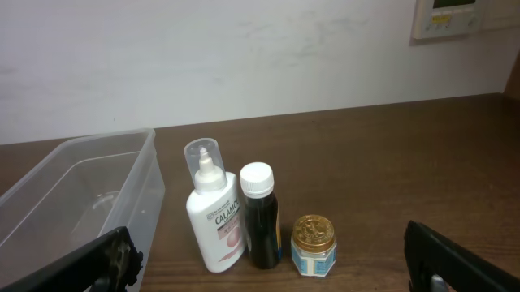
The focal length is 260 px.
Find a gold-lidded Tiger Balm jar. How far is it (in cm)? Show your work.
Location: (313, 238)
Edge pixels: (314, 215), (314, 276)
Span in pixels = 276 - 215 = 61 px
Physical span: about 5.8 cm
Depth = focal length * physical span / span in pixels = 260 * 5.8 / 61 = 24.7 cm
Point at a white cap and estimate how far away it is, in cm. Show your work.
Location: (257, 178)
Edge pixels: (256, 162), (256, 198)
Span in pixels = 198 - 162 = 36 px
Physical span: about 3.3 cm
Depth = focal length * physical span / span in pixels = 260 * 3.3 / 36 = 23.8 cm
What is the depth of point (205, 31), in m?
0.540
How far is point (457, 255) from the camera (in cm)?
6.6
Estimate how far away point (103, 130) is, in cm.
64.4
